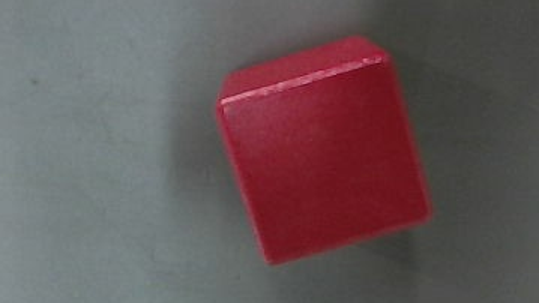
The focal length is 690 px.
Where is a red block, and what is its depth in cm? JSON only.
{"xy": [313, 120], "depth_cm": 17.5}
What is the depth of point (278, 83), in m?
0.174
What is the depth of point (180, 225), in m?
0.231
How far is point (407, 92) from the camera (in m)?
0.222
